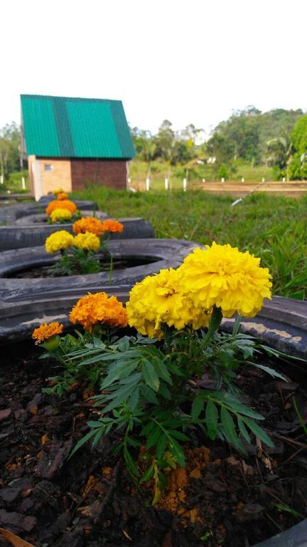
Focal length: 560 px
the yellow flower cluster at 199,290 vs the yellow marigold flower at 226,280, which is bigger irl -> The yellow flower cluster.
What distance is the yellow flower cluster at 199,290 from the camera at? Answer in cm. -> Approx. 47.1 cm.
For the log: distance between the yellow marigold flower at 226,280 and the yellow flower cluster at 199,290? Answer in cm. -> Approx. 2.4 cm.
